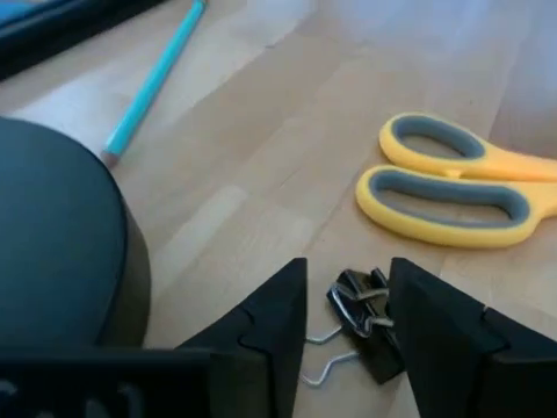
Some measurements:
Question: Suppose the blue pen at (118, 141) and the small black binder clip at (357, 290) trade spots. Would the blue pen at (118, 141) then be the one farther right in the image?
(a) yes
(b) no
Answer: (a) yes

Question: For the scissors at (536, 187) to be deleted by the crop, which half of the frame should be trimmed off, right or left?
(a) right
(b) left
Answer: (a) right

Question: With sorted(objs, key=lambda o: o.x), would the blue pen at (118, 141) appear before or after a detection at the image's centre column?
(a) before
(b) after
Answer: (a) before

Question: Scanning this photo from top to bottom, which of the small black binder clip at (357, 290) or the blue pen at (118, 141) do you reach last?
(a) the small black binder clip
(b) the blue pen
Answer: (a) the small black binder clip

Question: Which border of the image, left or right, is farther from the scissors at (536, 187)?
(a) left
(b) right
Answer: (a) left

